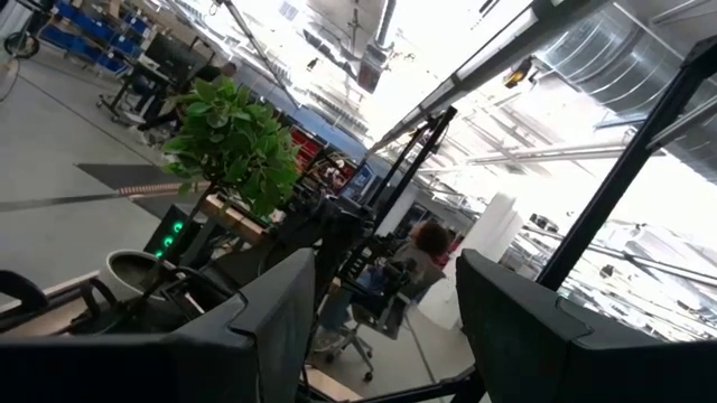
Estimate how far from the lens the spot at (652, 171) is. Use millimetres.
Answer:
Approx. 3113 millimetres.
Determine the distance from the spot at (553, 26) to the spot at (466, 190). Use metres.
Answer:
Approx. 3.733 metres.
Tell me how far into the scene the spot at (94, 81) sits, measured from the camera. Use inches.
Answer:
Approx. 217.4 inches.
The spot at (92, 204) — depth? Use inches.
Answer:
Approx. 110.4 inches.
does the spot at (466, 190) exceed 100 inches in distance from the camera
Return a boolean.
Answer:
True
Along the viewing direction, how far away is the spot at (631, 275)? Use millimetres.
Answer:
Approx. 4005 millimetres.
